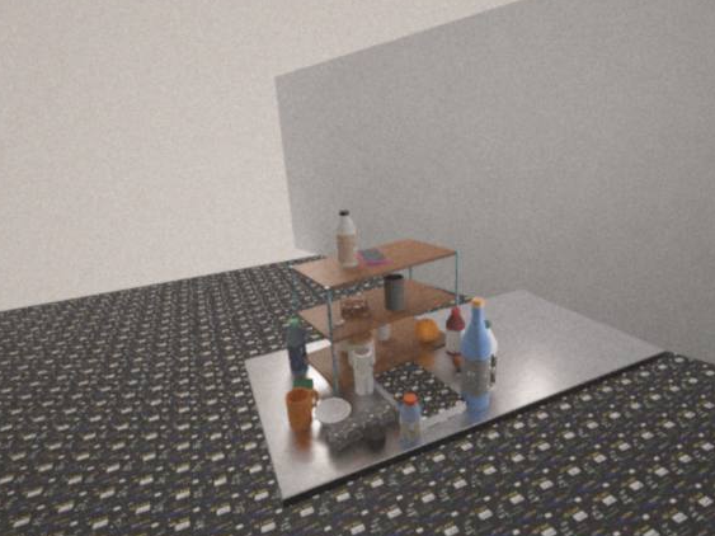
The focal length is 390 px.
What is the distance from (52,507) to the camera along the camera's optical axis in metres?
1.88

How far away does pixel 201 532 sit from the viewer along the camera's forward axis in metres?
1.71

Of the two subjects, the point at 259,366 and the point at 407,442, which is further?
the point at 259,366

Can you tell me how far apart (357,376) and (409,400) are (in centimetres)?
23.4

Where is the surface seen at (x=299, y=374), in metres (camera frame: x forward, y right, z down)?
(1.241, -0.187, 0.345)

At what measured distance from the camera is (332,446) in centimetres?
92.9

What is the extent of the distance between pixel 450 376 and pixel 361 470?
1.412 ft

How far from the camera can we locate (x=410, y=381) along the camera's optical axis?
1121 mm

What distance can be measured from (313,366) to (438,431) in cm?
46.8

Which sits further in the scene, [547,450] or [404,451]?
[547,450]

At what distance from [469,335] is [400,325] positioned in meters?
0.52

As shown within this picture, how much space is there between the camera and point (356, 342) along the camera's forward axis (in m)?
1.20

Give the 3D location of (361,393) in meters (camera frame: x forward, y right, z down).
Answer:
(1.115, 0.011, 0.364)

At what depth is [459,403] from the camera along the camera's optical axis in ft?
3.34

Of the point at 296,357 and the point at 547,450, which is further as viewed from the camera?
the point at 547,450

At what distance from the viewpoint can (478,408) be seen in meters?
1.04

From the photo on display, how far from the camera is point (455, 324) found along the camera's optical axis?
4.119 ft

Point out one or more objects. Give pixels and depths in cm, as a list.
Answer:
- bottle (410, 422): 90.5 cm
- can (363, 371): 109.1 cm
